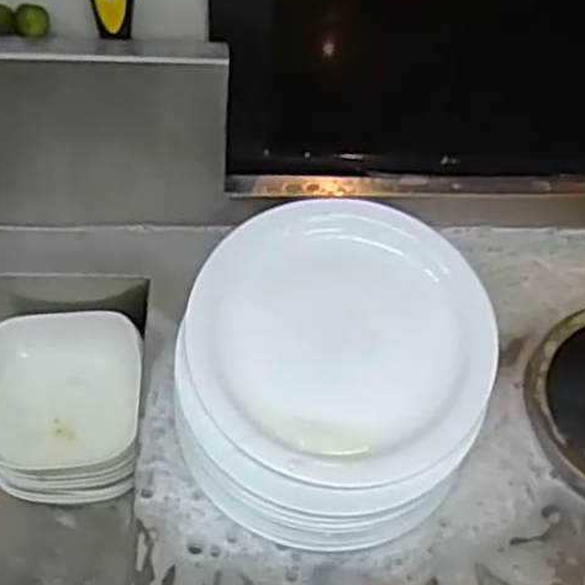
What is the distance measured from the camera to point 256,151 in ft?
2.57

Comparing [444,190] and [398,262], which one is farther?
[444,190]

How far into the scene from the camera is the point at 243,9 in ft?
2.20

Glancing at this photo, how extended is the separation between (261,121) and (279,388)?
263mm

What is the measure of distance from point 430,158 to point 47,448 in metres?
0.46

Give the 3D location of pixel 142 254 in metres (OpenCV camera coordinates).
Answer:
(-0.143, -0.036, 0.813)

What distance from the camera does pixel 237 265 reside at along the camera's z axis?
654mm

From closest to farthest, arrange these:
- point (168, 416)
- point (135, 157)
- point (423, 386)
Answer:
1. point (423, 386)
2. point (168, 416)
3. point (135, 157)

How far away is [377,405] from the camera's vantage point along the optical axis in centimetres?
61.8

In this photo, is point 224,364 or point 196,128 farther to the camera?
point 196,128

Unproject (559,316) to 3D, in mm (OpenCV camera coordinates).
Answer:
(243, 22, 794)

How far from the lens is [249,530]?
0.64 metres

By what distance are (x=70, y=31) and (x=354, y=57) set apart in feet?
0.93

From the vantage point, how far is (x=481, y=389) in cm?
63.3

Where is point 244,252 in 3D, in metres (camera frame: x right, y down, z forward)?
(-0.036, -0.031, 0.656)

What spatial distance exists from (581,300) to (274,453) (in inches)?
14.12

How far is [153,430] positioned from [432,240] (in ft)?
0.88

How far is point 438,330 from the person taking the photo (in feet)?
2.08

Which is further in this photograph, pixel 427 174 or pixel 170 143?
pixel 427 174

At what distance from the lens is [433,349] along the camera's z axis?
63.0 centimetres

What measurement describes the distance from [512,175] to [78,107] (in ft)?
1.35

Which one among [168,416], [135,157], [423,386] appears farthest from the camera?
[135,157]

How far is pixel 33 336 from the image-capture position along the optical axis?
0.80 meters
